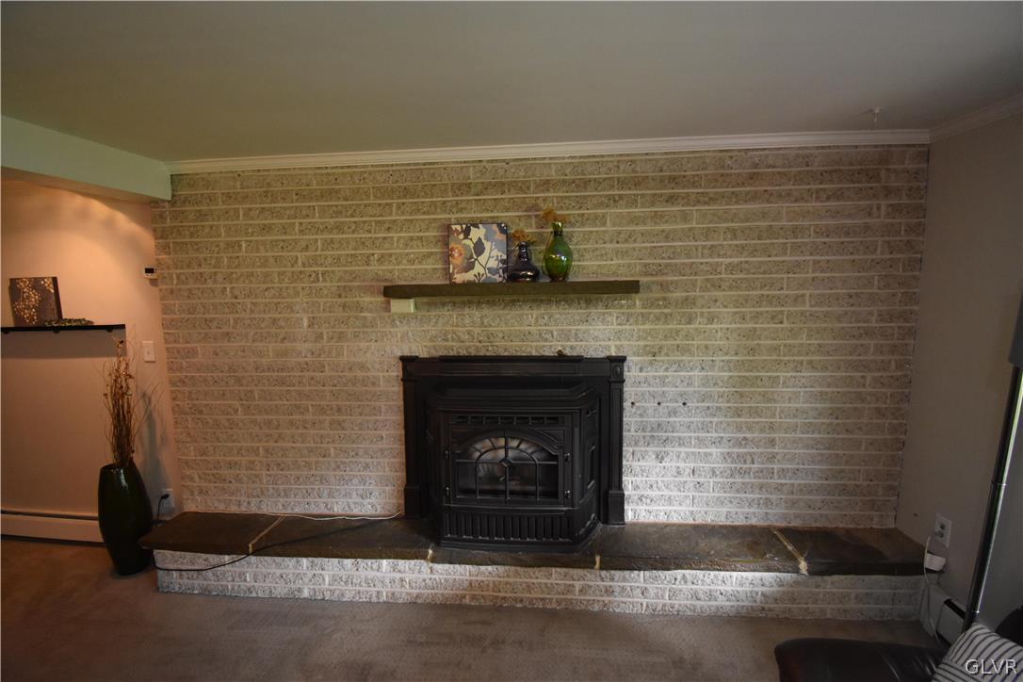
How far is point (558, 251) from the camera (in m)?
1.94
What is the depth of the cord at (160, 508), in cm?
255.0
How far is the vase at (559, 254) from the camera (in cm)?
200.5
